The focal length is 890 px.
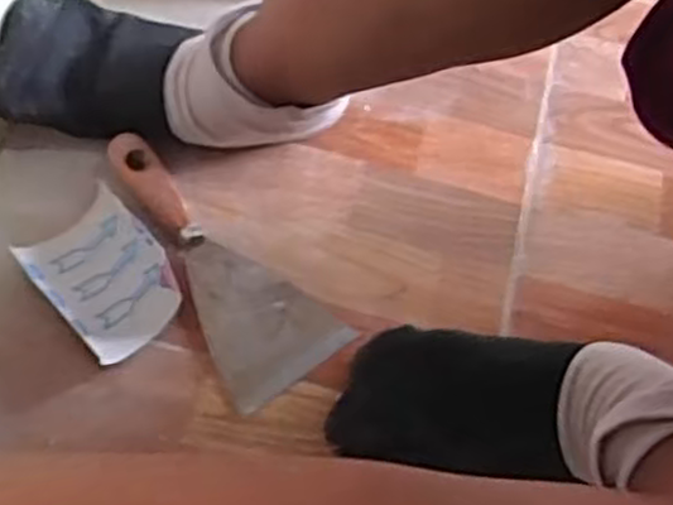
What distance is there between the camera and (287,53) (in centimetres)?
49.0

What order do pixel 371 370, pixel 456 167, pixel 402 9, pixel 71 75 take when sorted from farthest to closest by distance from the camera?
pixel 456 167
pixel 71 75
pixel 371 370
pixel 402 9

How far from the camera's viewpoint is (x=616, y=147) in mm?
663

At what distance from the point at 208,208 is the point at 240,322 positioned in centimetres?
8.5

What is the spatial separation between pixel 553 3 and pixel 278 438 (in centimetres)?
30.2

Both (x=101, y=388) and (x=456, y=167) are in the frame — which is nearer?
(x=101, y=388)

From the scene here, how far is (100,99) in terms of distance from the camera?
1.952 ft

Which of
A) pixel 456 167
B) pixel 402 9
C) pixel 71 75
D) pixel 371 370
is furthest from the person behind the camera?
pixel 456 167

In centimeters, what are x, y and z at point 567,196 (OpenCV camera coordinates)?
(16.4, -4.0, 63.6)

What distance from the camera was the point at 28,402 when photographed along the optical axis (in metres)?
0.533

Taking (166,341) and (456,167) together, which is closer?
(166,341)

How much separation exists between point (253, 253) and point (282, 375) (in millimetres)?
87

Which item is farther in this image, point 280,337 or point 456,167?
point 456,167

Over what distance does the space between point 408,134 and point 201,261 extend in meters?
0.183

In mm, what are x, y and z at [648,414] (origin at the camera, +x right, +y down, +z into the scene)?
(150, 78, 431)

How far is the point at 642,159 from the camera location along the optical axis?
65.6 centimetres

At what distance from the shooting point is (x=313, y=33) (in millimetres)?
462

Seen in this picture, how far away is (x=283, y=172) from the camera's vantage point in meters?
0.627

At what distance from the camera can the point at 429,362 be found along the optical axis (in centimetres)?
52.2

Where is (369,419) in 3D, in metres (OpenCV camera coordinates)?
(0.019, 0.097, 0.520)

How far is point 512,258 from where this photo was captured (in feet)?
2.012

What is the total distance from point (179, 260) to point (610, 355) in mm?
278

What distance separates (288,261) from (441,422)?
0.152 meters
